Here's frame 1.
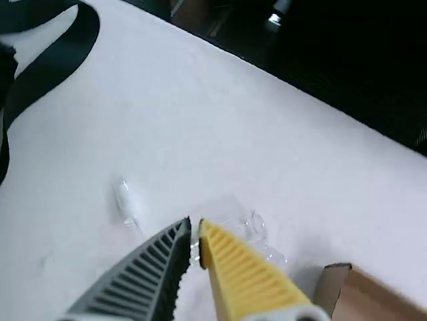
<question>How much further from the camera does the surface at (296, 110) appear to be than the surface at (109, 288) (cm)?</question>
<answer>33.9 cm</answer>
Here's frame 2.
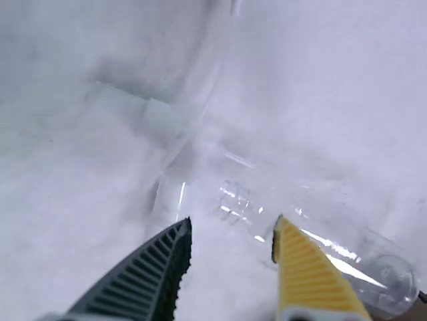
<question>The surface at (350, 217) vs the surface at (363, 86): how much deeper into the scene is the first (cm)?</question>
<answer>2.9 cm</answer>
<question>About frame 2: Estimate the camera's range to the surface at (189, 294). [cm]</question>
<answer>19.7 cm</answer>
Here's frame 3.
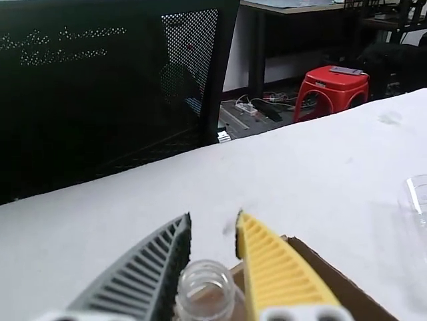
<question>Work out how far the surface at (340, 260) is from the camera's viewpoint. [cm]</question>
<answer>24.7 cm</answer>
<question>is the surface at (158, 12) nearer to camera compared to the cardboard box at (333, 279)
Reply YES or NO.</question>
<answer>NO</answer>
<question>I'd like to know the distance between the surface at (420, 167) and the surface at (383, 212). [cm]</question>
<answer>10.9 cm</answer>
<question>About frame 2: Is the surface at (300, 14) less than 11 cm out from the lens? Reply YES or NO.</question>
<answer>NO</answer>
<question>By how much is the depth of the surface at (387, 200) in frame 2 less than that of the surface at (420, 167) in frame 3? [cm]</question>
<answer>14.9 cm</answer>
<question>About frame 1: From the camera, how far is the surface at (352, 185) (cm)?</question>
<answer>40.1 cm</answer>
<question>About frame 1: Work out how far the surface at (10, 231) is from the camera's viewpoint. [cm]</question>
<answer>29.5 cm</answer>
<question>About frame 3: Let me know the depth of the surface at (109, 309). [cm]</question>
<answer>7.9 cm</answer>
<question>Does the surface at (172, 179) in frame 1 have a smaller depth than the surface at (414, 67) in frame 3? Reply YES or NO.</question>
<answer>YES</answer>
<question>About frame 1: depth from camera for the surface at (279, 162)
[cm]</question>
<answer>39.0 cm</answer>
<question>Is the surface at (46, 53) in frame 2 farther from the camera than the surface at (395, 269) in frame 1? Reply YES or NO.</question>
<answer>NO</answer>
